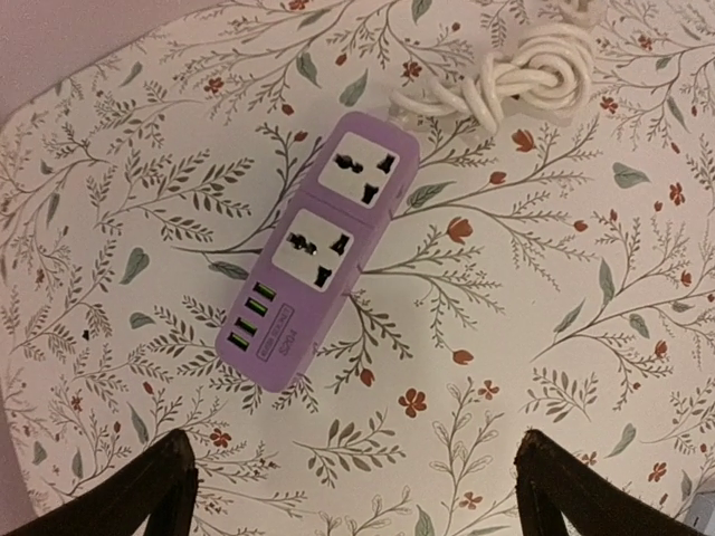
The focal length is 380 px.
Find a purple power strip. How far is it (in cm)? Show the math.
Location: (329, 231)
Edges: (247, 377), (388, 124)
Span in the image = sqrt((388 - 247)^2 + (377 - 124)^2) = 290 px
True span ≈ 15.7 cm
Depth = focal length * true span / span in the image = 380 * 15.7 / 290 = 20.6 cm
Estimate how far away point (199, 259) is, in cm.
23.6
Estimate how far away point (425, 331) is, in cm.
21.6
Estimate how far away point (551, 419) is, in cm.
20.1
